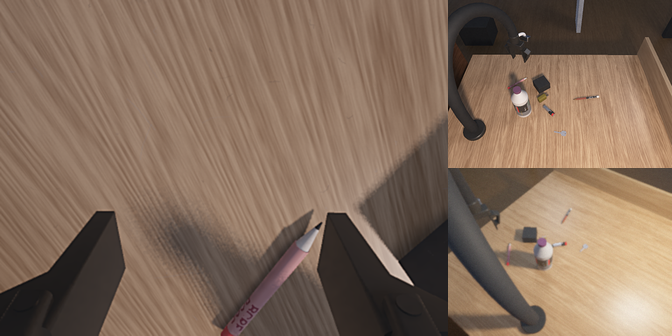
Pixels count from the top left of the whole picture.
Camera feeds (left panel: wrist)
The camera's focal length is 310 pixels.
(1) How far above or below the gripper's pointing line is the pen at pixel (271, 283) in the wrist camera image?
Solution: 89 mm down
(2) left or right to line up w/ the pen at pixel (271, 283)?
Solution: right
